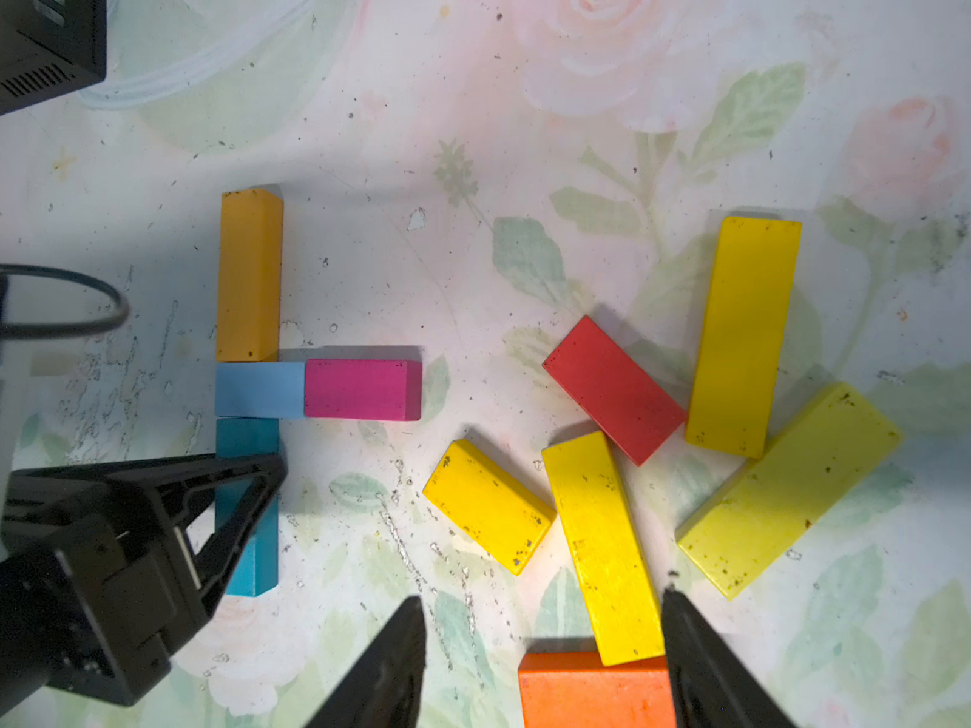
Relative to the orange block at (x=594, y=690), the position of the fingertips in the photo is higher.
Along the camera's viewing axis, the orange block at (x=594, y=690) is 177 millimeters out.
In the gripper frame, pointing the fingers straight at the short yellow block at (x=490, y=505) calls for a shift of 20 millimeters left and 49 millimeters down.
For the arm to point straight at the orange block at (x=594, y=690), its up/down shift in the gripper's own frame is 106 millimeters down.
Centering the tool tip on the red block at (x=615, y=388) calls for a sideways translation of 36 millimeters right.
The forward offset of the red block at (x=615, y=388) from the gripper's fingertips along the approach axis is 94 millimeters.
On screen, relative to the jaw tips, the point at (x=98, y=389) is higher.
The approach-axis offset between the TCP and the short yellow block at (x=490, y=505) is 82 millimeters.
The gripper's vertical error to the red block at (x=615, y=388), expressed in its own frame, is 3 millimeters up.
